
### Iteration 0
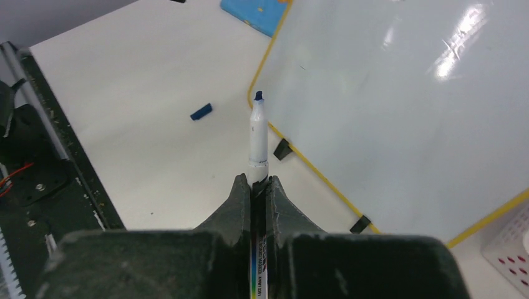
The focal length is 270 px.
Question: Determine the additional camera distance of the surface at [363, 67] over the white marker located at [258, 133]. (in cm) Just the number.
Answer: 20.7

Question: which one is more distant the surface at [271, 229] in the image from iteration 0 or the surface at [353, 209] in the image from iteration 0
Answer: surface at [353, 209] in the image from iteration 0


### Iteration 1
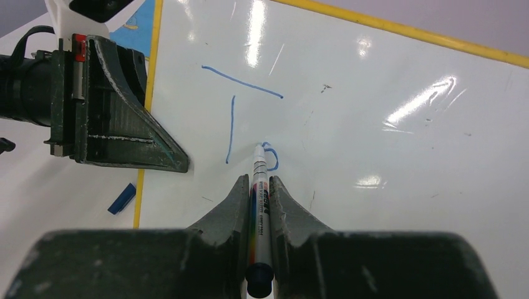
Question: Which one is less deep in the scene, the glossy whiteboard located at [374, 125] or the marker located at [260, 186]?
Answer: marker

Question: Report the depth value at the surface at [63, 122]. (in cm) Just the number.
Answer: 20.2

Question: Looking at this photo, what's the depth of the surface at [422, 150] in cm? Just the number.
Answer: 18.6


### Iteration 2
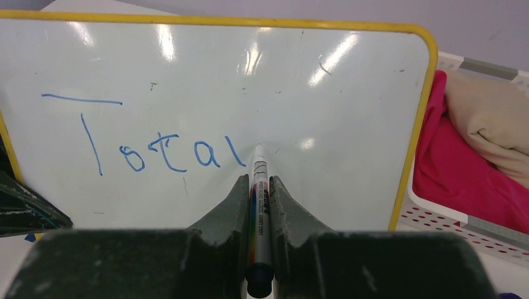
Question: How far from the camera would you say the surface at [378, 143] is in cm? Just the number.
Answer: 21.3

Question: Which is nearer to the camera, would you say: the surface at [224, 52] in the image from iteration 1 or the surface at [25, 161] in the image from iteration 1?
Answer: surface at [224, 52] in the image from iteration 1

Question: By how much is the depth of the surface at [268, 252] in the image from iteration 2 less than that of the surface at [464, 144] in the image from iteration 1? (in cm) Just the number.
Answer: 8.9

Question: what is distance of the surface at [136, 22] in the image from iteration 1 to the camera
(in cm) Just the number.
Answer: 50.0

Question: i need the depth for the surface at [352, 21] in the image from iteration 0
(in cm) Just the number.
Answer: 32.0

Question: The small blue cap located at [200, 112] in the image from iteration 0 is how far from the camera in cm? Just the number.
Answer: 46.9

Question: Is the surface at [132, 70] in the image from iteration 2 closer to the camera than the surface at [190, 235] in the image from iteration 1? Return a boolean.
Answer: False

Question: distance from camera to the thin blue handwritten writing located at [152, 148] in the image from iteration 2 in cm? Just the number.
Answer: 22.9

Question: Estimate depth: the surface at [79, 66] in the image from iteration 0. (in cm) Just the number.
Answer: 53.7

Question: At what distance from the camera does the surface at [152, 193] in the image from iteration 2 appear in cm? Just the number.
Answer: 24.6

